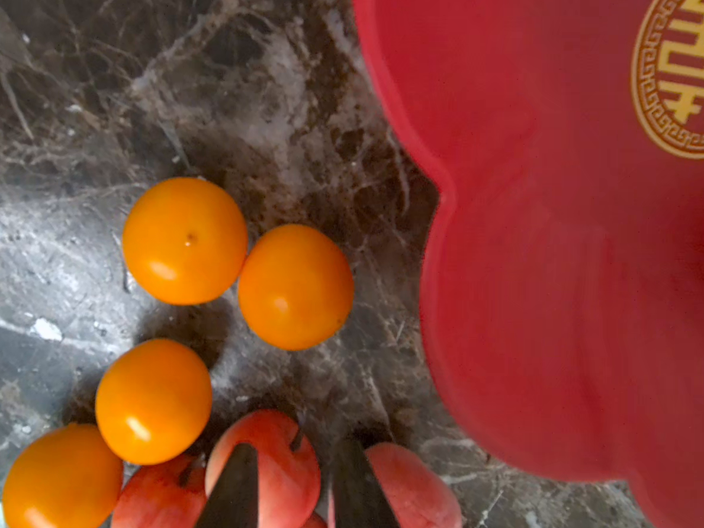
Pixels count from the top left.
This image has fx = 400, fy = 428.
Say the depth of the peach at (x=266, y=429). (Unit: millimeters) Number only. 128
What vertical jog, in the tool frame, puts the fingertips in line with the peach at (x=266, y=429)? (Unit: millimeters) 21 down
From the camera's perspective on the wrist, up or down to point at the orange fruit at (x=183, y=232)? up
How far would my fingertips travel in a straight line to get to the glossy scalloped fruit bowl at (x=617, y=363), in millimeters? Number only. 98
